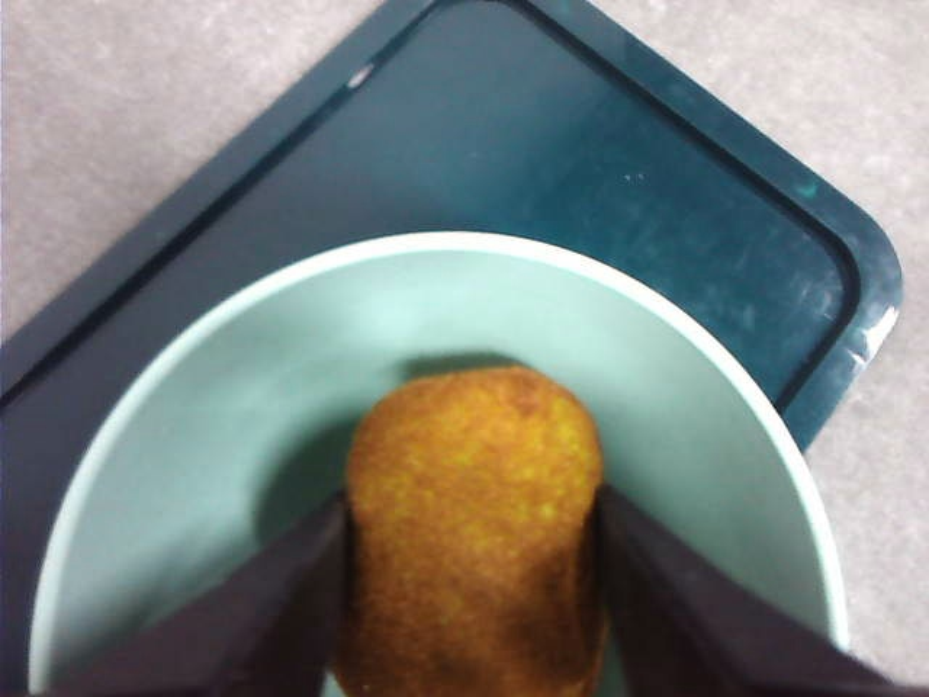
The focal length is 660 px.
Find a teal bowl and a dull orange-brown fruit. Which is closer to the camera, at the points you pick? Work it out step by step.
Teal bowl: at (224, 443), depth ≈ 13.0 cm
Dull orange-brown fruit: at (475, 465), depth ≈ 10.8 cm
Comparison: 10.8 < 13.0
Closer: dull orange-brown fruit
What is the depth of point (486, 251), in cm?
11.8
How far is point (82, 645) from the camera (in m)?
0.102
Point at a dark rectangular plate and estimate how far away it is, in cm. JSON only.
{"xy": [517, 116], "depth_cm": 18.7}
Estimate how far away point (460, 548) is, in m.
0.104
